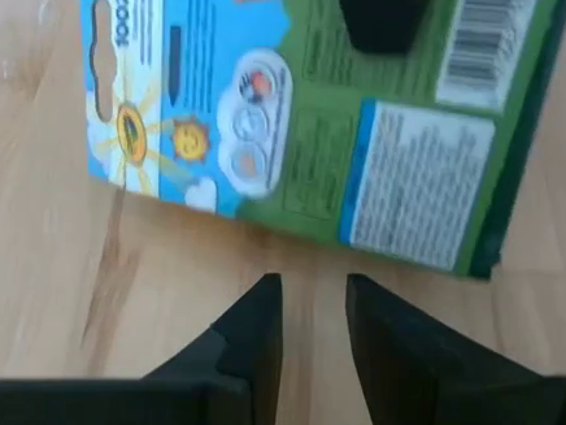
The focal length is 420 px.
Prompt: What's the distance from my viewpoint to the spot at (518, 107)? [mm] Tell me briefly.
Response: The spot at (518, 107) lies at roughly 80 mm from the camera.

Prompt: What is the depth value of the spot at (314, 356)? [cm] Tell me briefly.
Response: The range from the camera to the spot at (314, 356) is 11.7 cm.

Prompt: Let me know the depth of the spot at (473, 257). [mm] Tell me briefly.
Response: The range from the camera to the spot at (473, 257) is 91 mm.

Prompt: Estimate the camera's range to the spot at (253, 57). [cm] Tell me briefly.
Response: The range from the camera to the spot at (253, 57) is 9.6 cm.

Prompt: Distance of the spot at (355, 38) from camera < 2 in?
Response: No

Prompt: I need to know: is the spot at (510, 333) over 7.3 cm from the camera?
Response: Yes

